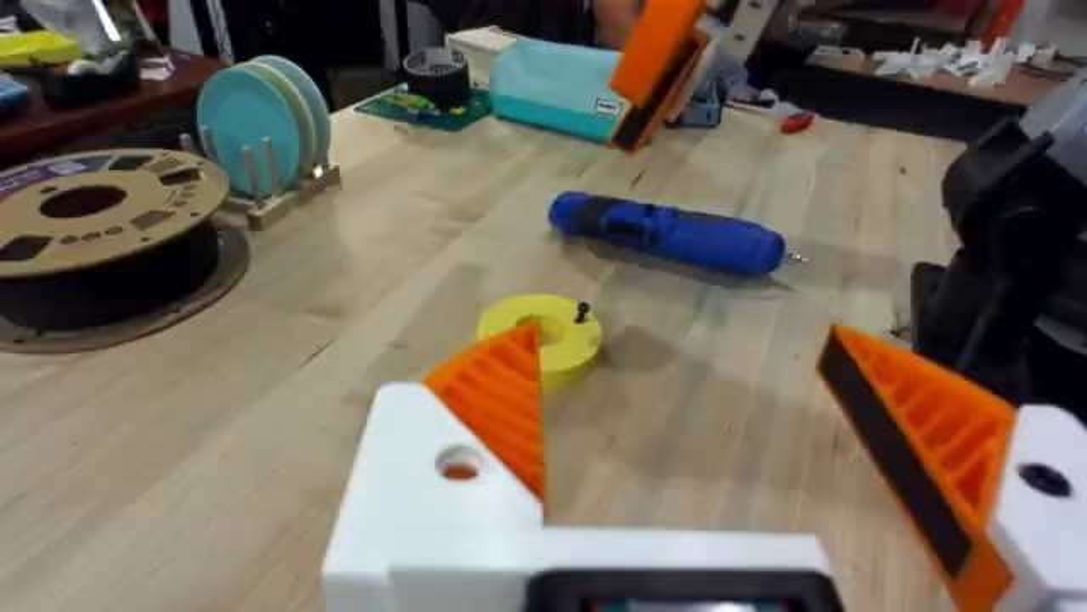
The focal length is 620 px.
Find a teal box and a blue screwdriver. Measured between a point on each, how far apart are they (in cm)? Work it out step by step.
Teal box: pixel (552, 94), depth ≈ 77.6 cm
Blue screwdriver: pixel (719, 243), depth ≈ 51.1 cm
Offset in the image plane ≈ 25.3 cm
Depth offset = 77.6 - 51.1 = 26.5 cm
Distance = sqrt(offset in the image plane^2 + depth offset^2) = sqrt(25.3^2 + 26.5^2) = 36.6 cm
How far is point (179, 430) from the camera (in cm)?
37.0
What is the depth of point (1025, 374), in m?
0.404
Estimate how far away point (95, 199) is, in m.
0.481
